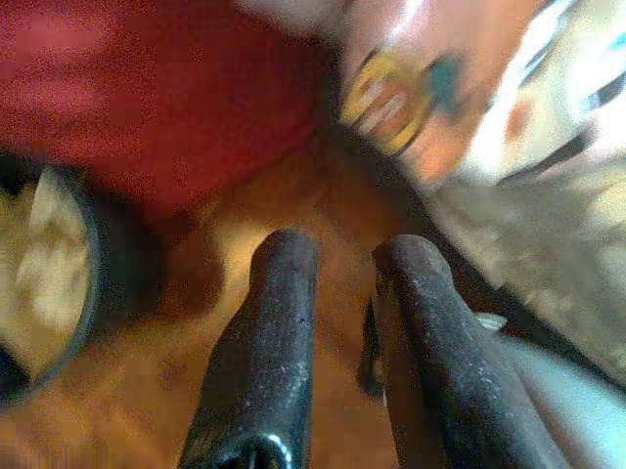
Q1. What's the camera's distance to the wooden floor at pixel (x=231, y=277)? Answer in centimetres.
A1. 68.6cm

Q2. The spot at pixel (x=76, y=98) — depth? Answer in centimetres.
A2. 31.2cm

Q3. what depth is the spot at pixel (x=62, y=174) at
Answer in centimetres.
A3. 42.4cm

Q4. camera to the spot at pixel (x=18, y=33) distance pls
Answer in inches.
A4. 9.4in

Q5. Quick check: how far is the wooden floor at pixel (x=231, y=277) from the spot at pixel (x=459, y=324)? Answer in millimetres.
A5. 646mm

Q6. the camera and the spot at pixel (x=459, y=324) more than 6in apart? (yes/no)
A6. no

